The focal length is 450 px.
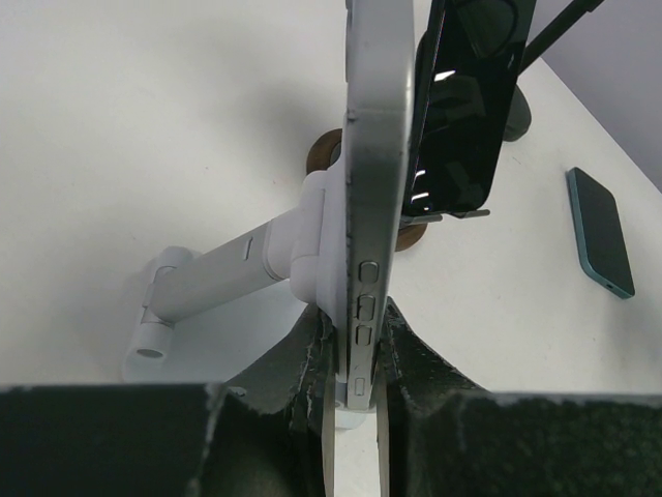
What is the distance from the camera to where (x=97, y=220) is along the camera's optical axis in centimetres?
20.2

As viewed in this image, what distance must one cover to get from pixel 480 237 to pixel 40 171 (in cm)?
27.9

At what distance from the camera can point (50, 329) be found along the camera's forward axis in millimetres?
174

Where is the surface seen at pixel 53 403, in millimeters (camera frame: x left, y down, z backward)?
(21, 12, -35)

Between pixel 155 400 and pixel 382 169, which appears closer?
pixel 155 400

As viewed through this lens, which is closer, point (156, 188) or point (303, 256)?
point (303, 256)

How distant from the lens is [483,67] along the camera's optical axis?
0.222 m

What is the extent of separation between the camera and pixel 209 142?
0.254 m

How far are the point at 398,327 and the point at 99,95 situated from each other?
0.205m

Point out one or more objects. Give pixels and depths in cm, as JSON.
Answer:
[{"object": "held phone", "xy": [377, 207], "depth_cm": 6.5}, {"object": "white stand", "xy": [230, 271], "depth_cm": 14.7}]

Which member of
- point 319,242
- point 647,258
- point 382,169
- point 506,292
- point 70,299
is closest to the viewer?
point 382,169

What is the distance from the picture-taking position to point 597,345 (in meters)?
0.349

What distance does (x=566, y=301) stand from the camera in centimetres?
35.7

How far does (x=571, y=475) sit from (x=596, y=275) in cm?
43.0

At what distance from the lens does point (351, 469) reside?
0.667 feet

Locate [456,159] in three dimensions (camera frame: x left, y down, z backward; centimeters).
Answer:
(-6.8, -4.7, -23.7)

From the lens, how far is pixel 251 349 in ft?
0.671
